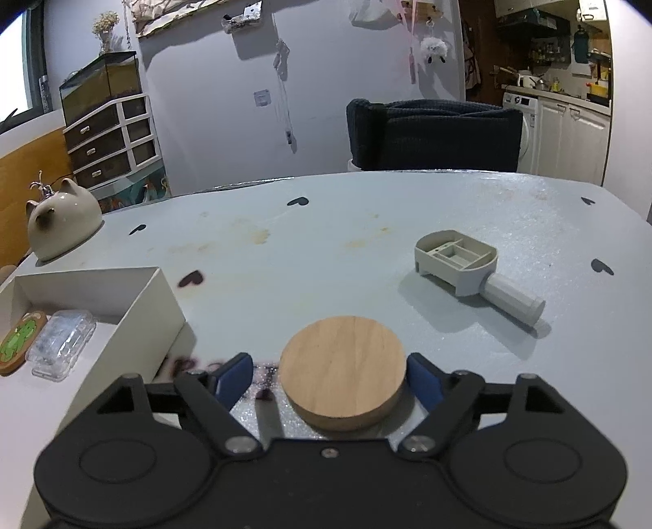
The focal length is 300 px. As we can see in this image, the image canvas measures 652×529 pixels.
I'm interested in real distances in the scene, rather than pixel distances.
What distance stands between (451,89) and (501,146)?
0.467m

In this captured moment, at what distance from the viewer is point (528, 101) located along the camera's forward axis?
5.801 feet

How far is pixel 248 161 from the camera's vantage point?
1036mm

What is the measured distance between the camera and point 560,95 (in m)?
1.335

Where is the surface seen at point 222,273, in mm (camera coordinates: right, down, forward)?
(-102, -8, 268)

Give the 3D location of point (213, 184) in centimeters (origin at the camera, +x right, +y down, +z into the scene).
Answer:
(-47.4, -38.8, 109.4)

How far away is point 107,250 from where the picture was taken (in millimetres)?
361

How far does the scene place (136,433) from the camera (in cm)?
5.1

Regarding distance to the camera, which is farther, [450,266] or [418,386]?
[450,266]

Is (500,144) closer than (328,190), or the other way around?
(328,190)

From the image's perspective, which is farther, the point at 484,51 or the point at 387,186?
the point at 484,51

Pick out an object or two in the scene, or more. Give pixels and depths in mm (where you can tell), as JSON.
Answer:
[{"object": "cream cat-shaped ceramic jar", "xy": [63, 222]}, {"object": "wooden disc", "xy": [343, 368], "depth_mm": 128}, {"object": "bench", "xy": [367, 228], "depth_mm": 300}]

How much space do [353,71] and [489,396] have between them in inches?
40.44

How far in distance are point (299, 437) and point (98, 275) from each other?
8.53 inches

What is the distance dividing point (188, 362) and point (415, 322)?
0.509 ft

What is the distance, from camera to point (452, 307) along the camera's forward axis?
20.0cm

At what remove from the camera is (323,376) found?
0.414 feet

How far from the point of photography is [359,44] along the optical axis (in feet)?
2.457
